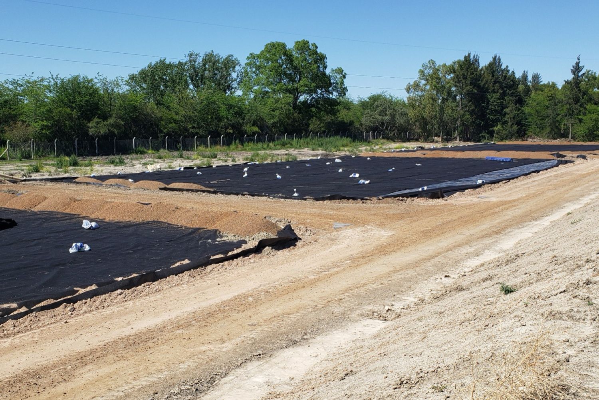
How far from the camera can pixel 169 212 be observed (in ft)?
43.1

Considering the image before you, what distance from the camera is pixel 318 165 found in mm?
28781

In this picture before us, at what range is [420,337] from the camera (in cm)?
511

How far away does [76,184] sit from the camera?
21703mm

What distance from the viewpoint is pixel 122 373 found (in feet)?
16.8

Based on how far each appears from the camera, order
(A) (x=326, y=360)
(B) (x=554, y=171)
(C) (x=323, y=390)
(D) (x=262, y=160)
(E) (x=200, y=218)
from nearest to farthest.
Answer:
1. (C) (x=323, y=390)
2. (A) (x=326, y=360)
3. (E) (x=200, y=218)
4. (B) (x=554, y=171)
5. (D) (x=262, y=160)

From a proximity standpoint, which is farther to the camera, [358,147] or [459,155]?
[358,147]

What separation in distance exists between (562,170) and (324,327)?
24.7 m

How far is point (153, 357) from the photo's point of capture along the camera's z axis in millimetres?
5488

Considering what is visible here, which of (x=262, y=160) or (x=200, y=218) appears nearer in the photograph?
(x=200, y=218)

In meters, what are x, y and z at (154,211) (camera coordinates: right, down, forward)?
(-3.77, 0.31, 13.27)

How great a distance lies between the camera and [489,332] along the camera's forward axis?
4.53m

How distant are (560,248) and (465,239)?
3.28 metres

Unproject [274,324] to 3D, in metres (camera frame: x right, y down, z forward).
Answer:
(-0.32, 1.57, 6.46)

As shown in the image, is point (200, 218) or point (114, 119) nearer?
point (200, 218)

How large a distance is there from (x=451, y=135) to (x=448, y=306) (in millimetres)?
70709

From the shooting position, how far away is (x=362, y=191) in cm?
1806

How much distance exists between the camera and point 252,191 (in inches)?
734

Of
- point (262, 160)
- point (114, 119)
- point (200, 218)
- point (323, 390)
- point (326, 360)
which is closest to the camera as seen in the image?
point (323, 390)

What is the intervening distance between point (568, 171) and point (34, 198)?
79.8 ft

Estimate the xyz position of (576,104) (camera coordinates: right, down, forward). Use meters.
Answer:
(36.27, -12.49, 67.00)

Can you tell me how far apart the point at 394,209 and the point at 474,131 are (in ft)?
212

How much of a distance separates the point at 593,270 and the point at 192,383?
15.0 ft
